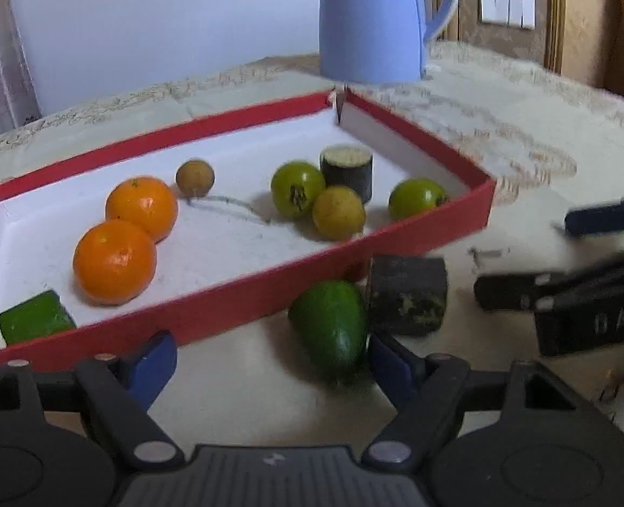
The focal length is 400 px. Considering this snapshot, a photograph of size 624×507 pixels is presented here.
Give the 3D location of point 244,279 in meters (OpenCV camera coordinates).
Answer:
(-0.027, 0.010, 0.159)

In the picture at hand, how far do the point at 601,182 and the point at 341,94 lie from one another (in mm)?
255

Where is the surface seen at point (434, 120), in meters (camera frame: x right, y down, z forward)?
(0.127, -0.133, 0.378)

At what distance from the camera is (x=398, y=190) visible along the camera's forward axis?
0.730 ft

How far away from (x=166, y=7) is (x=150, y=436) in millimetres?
1172

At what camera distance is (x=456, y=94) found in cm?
45.6

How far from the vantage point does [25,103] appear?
0.987 m

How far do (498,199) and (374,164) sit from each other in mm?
99

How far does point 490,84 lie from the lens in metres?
0.508

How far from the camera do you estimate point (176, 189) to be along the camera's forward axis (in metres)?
0.280

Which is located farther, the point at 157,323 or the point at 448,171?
the point at 448,171

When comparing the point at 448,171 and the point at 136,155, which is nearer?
the point at 448,171

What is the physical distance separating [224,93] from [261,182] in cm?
26.1

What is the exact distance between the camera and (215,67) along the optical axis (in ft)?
3.437

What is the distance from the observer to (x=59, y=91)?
3.299ft

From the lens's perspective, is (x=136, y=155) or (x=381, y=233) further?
(x=136, y=155)

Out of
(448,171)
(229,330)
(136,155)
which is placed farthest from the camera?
(136,155)

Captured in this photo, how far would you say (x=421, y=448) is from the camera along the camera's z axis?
6.4 cm

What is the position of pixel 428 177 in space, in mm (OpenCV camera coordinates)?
(83, -53, 274)

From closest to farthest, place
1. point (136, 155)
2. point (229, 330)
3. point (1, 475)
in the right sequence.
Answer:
1. point (1, 475)
2. point (229, 330)
3. point (136, 155)

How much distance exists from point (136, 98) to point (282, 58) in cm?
25.7

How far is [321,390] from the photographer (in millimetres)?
155

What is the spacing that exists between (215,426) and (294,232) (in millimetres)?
128
